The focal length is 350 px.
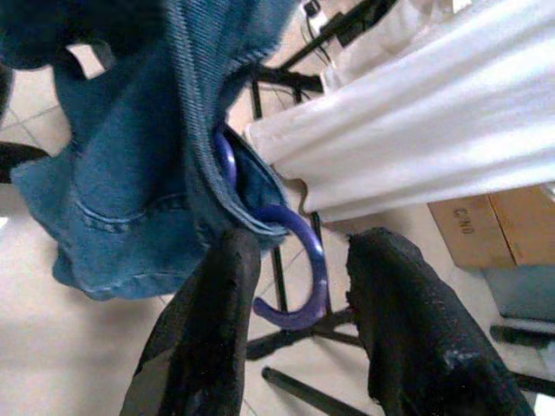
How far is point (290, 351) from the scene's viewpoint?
31.60 inches

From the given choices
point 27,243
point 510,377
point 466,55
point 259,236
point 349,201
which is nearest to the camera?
point 510,377

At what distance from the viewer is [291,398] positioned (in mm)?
776

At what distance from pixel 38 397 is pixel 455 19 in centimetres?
79.5

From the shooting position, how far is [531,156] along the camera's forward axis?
18.55 inches

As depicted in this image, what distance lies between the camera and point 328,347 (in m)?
0.875

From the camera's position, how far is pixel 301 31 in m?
0.986

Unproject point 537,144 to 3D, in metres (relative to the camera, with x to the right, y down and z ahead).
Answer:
(0.347, -0.081, 0.460)

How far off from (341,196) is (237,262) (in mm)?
679

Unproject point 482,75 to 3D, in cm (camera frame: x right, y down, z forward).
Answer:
(25.9, -16.2, 43.4)

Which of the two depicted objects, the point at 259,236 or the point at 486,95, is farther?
the point at 486,95

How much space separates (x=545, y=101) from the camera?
42.4 cm

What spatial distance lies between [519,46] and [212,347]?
1.602ft

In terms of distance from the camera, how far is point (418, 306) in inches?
2.57

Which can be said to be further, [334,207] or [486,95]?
[334,207]

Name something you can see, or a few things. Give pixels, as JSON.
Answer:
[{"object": "purple plastic hanger", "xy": [320, 270]}]

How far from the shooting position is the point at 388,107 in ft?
1.716

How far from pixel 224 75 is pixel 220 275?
0.066 meters
